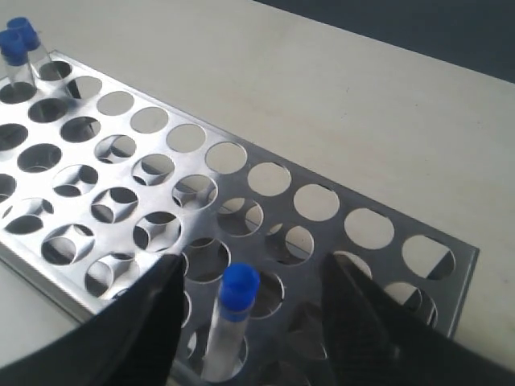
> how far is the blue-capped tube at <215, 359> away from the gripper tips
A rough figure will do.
around 38 mm
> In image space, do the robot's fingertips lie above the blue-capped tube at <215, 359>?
yes
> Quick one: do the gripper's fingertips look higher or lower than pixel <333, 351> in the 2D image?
higher
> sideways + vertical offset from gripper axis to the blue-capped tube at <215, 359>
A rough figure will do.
left by 13 mm, down by 35 mm
